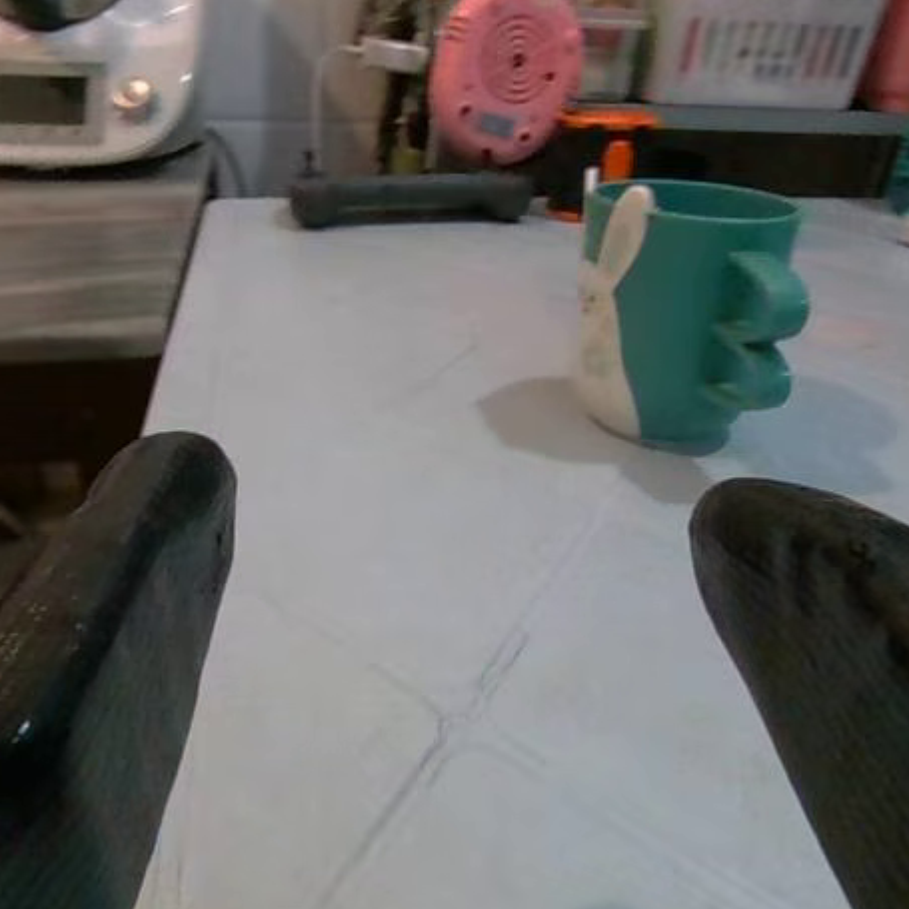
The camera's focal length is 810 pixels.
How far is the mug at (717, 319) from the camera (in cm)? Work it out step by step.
Real size ≈ 8.4 cm
Edge pixels: (581, 310), (804, 325)
Size in the image = sqrt((804 - 581)^2 + (325 - 310)^2) = 224 px
Depth = focal length * real size / size in the image = 810 * 8.4 / 224 = 30.4 cm
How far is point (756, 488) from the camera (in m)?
0.094
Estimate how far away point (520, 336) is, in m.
0.440
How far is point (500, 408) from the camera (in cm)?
36.3
